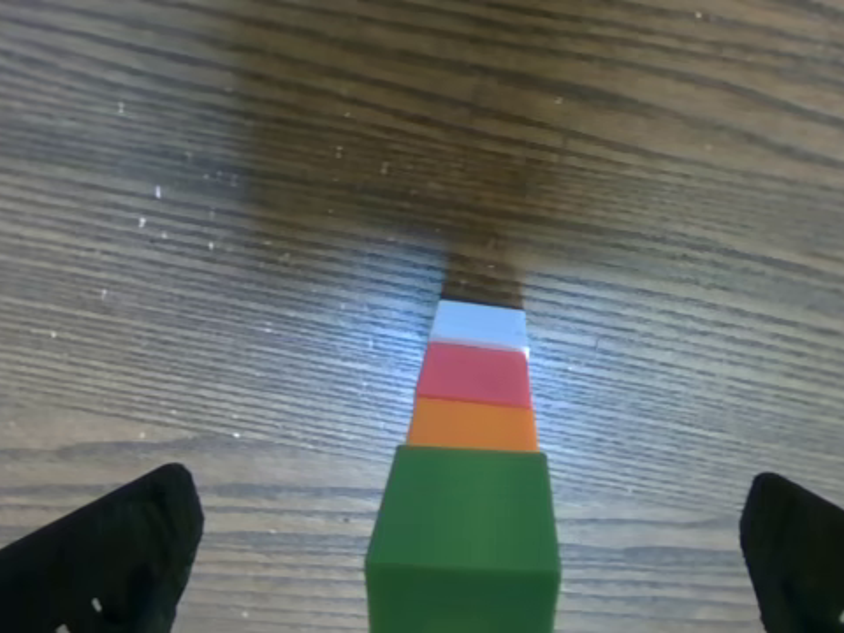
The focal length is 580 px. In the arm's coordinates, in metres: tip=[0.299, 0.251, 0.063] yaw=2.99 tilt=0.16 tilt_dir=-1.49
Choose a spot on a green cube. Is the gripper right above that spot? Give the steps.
Green cube: at (465, 528)
Going straight down, the gripper lands at: (468, 499)
Error right in the image ≈ 0.000 m
Error up in the image ≈ 0.001 m
Image right, in the arm's axes = (cos(yaw), sin(yaw)) = (cos(2.99), sin(2.99)) = (-0.989, 0.151)
Image up, in the arm's axes = (-sin(yaw), cos(yaw)) = (-0.151, -0.989)
Move = error right * image right + error up * image up = 0.000 * (-0.989, 0.151) + 0.001 * (-0.151, -0.989) = (0.000, -0.001) m
Goal = tip + move = (0.299, 0.251) + (0.000, -0.001) = (0.299, 0.250) m
Distance to move = sqrt(0.000^2 + (-0.001)^2) = 0.001 m
Lined up (within 0.02 m)? 0.001 < 0.02, so yes
